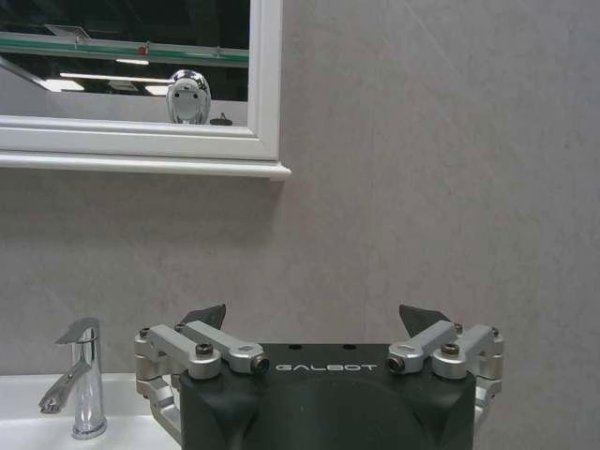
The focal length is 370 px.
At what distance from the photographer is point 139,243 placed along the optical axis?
64.6 centimetres

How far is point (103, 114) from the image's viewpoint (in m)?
0.573

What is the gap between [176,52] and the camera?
57.1 centimetres

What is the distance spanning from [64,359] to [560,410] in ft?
3.257

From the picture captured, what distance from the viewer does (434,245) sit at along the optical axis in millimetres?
691

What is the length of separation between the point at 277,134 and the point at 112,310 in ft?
1.422

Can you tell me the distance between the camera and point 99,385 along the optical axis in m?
0.597

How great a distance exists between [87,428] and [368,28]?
0.832 meters

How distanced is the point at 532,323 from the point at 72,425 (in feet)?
2.889

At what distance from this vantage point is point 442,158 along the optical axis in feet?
2.210

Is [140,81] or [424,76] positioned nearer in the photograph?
[140,81]

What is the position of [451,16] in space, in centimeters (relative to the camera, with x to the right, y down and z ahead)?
(28.3, -37.8, 64.8)

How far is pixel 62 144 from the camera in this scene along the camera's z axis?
1.703ft

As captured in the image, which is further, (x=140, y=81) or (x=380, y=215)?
(x=380, y=215)

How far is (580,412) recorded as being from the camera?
0.759m

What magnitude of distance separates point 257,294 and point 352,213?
0.230 metres

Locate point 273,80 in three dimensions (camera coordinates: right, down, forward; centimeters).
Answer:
(-3.1, -21.5, 53.6)

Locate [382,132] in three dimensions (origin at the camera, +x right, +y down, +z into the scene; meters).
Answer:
(0.161, -0.170, 0.660)

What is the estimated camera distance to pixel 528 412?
2.457 feet

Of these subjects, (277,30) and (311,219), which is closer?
(277,30)

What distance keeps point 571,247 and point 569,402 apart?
1.094ft
